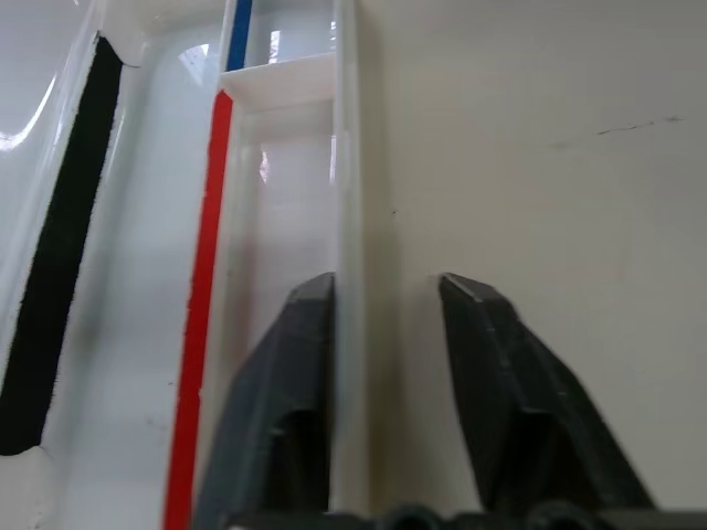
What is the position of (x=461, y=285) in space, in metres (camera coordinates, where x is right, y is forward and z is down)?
(0.026, 0.104, 0.004)

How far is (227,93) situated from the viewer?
0.129 meters

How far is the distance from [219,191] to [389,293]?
0.056m

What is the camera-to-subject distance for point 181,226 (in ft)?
0.405

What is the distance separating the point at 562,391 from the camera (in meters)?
0.068

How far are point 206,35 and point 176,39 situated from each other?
0.037ft

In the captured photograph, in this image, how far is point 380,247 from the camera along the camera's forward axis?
0.361ft

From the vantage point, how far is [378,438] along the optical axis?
0.091 meters

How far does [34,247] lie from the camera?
118mm

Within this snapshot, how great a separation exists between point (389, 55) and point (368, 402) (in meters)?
0.102

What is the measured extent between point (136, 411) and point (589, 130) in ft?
0.447

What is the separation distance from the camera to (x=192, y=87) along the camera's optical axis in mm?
142

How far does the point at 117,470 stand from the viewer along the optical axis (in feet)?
0.331

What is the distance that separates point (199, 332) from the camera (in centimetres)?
10.7

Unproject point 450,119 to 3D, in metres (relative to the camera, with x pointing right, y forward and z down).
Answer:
(0.027, 0.122, -0.041)

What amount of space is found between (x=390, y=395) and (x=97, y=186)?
108 mm

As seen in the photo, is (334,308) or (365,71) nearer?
(334,308)

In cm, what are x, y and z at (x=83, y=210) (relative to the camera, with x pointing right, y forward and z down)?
(-8.0, 12.8, -1.7)

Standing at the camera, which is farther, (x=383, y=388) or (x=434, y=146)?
(x=434, y=146)

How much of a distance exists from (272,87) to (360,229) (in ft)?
0.172
